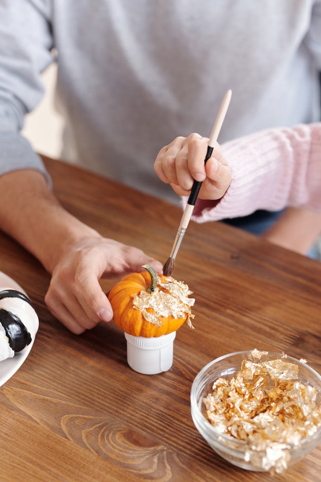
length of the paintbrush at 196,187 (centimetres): 18.1
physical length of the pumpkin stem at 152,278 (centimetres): 2.5
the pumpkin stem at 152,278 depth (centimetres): 66.5
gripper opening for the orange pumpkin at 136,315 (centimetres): 6.4
